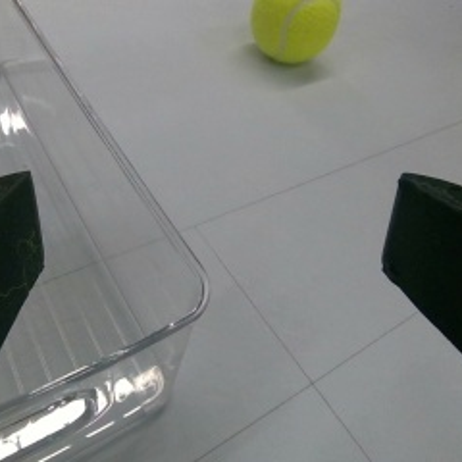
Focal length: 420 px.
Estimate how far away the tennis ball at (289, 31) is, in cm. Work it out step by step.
True span ≈ 5.8 cm
Opposite edges: (253, 31), (333, 31)
Span in pixels = 333 - 253 = 80 px
Depth = focal length * true span / span in pixels = 420 * 5.8 / 80 = 30.4 cm
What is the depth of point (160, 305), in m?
0.182
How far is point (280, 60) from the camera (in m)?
0.321
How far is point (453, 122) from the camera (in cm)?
31.3
